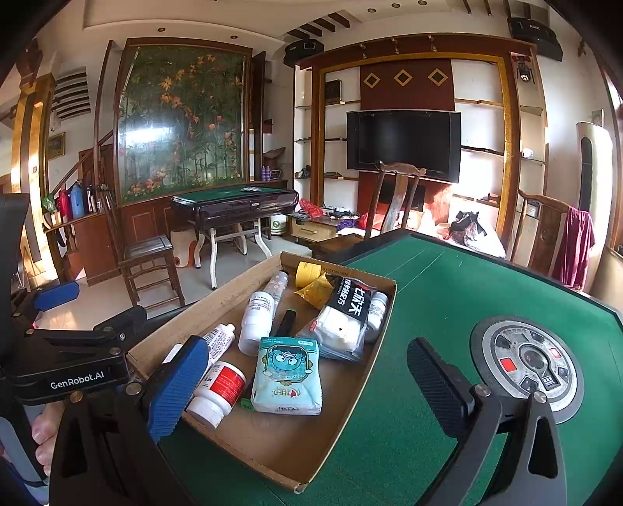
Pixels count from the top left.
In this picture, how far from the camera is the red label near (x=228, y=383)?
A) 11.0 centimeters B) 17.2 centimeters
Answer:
B
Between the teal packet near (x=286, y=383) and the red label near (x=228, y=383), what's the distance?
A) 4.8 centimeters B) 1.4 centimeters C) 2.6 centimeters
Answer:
A
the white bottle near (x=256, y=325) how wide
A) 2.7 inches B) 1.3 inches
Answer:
B
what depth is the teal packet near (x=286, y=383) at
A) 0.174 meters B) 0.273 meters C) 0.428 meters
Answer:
A
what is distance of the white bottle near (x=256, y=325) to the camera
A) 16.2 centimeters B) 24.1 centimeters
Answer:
B
